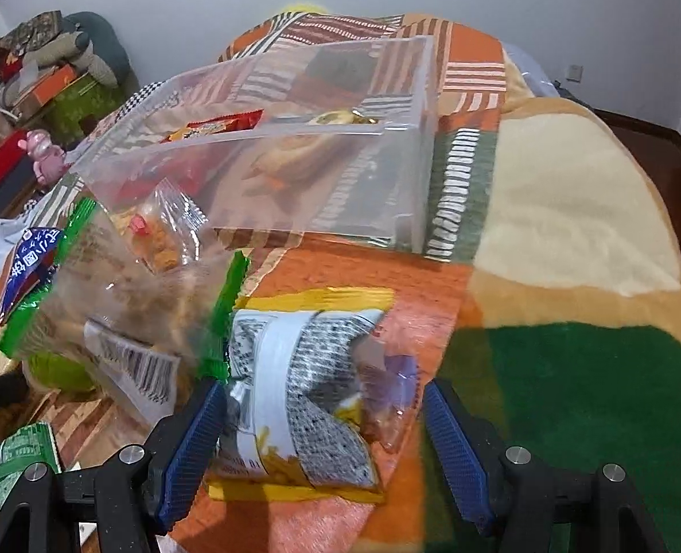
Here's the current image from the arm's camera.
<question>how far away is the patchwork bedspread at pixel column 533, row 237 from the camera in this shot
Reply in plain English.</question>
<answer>18.4 cm from the camera.</answer>
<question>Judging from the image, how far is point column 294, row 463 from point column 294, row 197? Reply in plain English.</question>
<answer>Around 13.4 cm.</answer>
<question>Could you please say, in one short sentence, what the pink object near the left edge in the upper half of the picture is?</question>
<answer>It appears to be a small pink toy figure.</answer>
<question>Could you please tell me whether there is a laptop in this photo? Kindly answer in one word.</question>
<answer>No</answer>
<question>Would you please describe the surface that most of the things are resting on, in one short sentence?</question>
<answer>They are resting on a multicoloured, patterned fabric cover.</answer>
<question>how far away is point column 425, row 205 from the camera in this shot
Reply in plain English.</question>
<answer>It's about 18.6 cm away.</answer>
